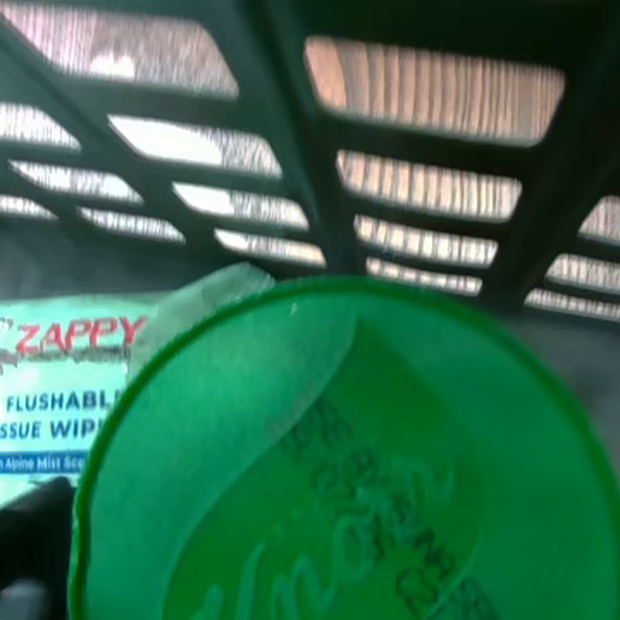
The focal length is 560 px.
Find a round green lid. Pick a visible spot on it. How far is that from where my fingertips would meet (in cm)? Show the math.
Where the fingertips would meet: at (364, 509), depth ≈ 9.5 cm
Round green lid: at (347, 467), depth ≈ 6.6 cm
Forward = object depth − fingertip depth = 6.6 − 9.5 = -2.9 cm
Right of the fingertips ≈ -0.2 cm
Down from the fingertips ≈ -1.5 cm
Distance = √(forward² + right² + down²) = √((-2.9)² + (-0.2)² + (-1.5)²) = 3.3 cm
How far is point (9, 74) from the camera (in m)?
0.07
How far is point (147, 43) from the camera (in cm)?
6.2
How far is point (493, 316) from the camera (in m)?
0.14
